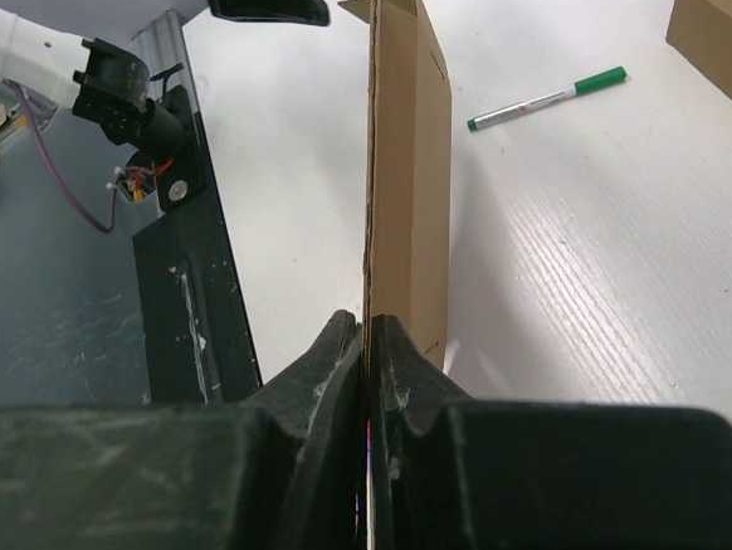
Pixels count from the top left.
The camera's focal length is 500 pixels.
### Tell me how far into the scene point (238, 28) sits, measured from the camera. Answer in inches. Reply in plain English.
I'd say 27.4 inches.

### Is it the case that point (248, 68) is closer to the camera than point (601, 123)?
No

### depth of point (50, 316)
Answer in inches. Reply in plain English.
It's about 25.9 inches away.

### Does point (117, 322) sit beyond the 50 inches mark from the camera?
No

### Give me the range from the camera to point (61, 303). Answer in inches. Reply in plain English.
Estimated at 25.8 inches.

### Point (464, 120) closer than 9 inches to the lens?
No

